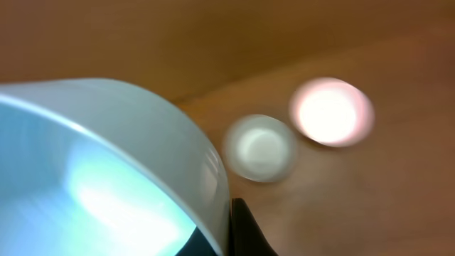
> Across, is the pale pink round bowl bigger than 90 millimetres? (Y/N)
Y
